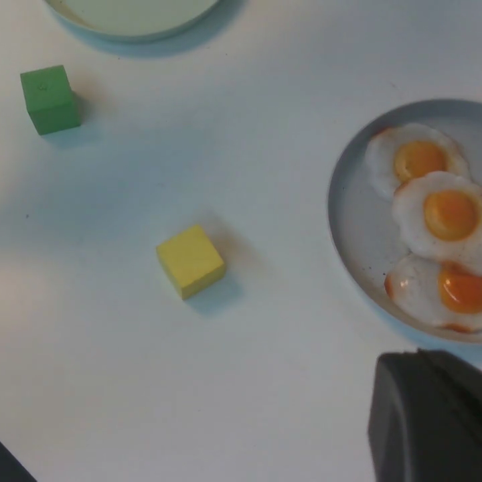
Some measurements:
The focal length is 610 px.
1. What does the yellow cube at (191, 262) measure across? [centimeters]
I'd put it at 3.7 centimeters.
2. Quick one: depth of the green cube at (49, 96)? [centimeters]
The green cube at (49, 96) sits about 46.1 centimeters away.
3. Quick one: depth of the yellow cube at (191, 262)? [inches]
The camera is 16.2 inches from the yellow cube at (191, 262).
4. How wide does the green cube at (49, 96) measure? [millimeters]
About 36 millimeters, judging by the image.
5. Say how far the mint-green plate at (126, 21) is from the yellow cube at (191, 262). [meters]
Straight line: 0.236 meters.
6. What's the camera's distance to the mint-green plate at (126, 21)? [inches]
Looks like 20.5 inches.
